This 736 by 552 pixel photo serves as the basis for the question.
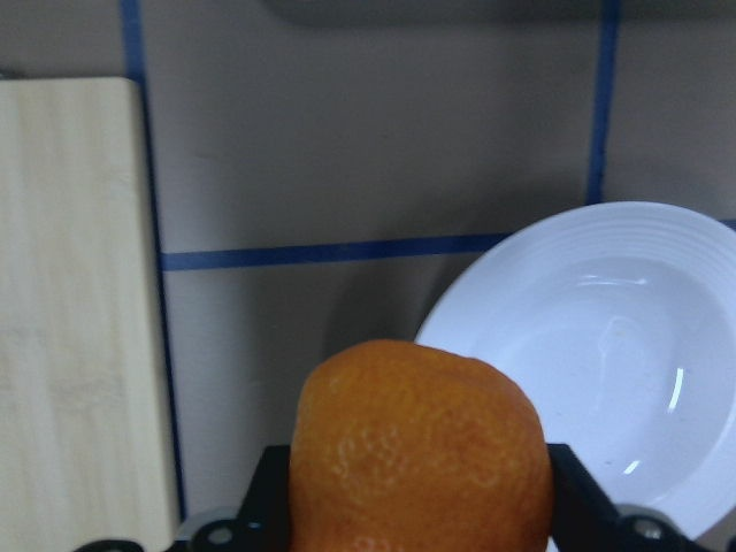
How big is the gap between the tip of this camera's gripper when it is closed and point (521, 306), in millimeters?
150

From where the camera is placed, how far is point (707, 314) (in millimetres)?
298

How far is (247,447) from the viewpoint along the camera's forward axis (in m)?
0.312

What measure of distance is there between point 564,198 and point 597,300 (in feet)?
0.202

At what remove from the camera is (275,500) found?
12.8 centimetres

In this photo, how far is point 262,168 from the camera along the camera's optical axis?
0.277 metres

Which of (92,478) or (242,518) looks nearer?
(242,518)

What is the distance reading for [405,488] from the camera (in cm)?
12.6

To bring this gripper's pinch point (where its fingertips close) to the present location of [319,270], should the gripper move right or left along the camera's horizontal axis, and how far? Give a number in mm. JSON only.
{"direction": "left", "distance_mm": 41}

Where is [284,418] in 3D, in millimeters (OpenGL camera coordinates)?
(-51, -83, -310)

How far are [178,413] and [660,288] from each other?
28.0 cm

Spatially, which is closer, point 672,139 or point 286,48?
point 286,48

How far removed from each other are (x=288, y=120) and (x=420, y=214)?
0.085 metres

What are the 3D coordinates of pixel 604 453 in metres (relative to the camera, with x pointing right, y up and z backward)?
(0.144, -0.111, -0.331)

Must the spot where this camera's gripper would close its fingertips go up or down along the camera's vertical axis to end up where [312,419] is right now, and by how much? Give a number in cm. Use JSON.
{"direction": "up", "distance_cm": 1.9}

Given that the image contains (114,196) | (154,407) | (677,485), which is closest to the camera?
(114,196)

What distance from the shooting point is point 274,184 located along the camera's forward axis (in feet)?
0.917

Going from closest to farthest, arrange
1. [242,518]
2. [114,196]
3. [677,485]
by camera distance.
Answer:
1. [242,518]
2. [114,196]
3. [677,485]

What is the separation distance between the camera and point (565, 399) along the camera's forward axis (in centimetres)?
32.0

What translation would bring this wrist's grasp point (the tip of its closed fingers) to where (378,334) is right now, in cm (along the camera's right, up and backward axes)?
(-0.9, 2.5, -14.3)

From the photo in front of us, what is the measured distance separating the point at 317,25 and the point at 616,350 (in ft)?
0.809

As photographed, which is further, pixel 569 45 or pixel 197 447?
pixel 197 447

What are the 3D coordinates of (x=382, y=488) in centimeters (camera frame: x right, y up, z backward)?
(0.2, -5.1, -12.7)

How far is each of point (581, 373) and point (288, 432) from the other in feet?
0.582

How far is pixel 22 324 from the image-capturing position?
0.899 ft

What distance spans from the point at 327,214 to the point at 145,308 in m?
0.108

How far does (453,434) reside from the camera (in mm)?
131
